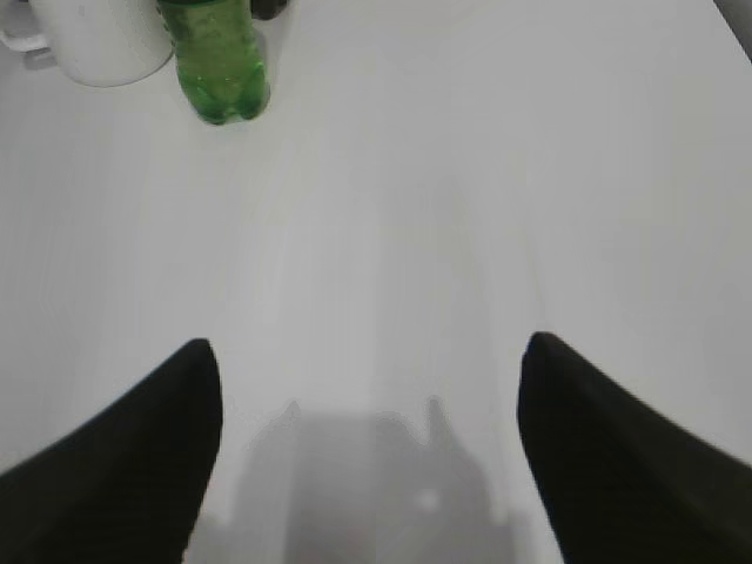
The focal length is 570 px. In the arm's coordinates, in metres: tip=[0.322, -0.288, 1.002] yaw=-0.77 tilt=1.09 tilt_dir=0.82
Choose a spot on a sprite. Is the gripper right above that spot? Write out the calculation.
Sprite: at (217, 59)
Spot straight below the gripper: (387, 551)
Gap right in the picture ~ -0.096 m
Gap up in the picture ~ 0.271 m
Picture right, in the arm's axes = (cos(yaw), sin(yaw)) = (cos(-0.77), sin(-0.77)) = (0.718, -0.696)
Picture up, in the arm's axes = (-sin(yaw), cos(yaw)) = (0.696, 0.718)
Move = gap right * picture right + gap up * picture up = -0.096 * (0.718, -0.696) + 0.271 * (0.696, 0.718) = (0.120, 0.261) m
New position = tip + move = (0.322, -0.288) + (0.120, 0.261) = (0.442, -0.027) m
Length of the move = sqrt(0.120**2 + 0.261**2) = 0.287 m
Lined up (within 0.02 m)? 0.287 >= 0.02, so no
